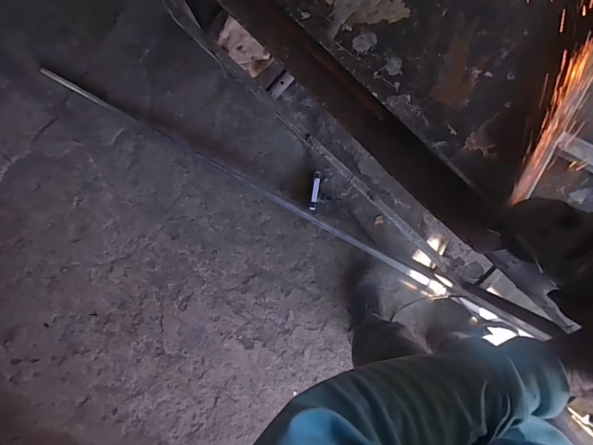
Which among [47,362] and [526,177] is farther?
[47,362]

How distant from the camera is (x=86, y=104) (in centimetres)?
119.0

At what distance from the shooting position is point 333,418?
28.4cm

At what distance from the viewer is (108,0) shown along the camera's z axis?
1.19 metres

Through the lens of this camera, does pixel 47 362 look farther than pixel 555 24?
Yes

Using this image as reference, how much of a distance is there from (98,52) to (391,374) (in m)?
1.32

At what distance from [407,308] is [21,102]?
145.1cm

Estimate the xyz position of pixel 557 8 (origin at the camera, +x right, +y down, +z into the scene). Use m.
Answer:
(0.301, -0.246, 0.409)

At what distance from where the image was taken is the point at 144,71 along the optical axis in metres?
1.19

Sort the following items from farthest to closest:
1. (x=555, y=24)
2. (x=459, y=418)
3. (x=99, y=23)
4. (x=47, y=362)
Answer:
1. (x=47, y=362)
2. (x=99, y=23)
3. (x=555, y=24)
4. (x=459, y=418)

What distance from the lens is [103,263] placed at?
4.100ft

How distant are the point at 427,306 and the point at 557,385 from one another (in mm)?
904

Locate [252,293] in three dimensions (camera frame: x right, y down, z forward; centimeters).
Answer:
(-15.1, 24.7, 123.8)

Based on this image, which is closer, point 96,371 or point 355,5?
point 355,5

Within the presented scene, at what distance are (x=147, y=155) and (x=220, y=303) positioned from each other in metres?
0.56

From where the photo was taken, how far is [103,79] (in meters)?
1.18

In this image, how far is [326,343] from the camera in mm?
1242

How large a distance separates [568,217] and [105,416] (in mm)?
1514

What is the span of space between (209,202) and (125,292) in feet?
1.45

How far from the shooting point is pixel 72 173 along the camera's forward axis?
48.59 inches

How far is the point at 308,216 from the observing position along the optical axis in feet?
3.89

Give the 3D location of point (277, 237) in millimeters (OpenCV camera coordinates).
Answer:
(-65, 51, 1231)

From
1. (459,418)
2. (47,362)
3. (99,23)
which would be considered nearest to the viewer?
(459,418)
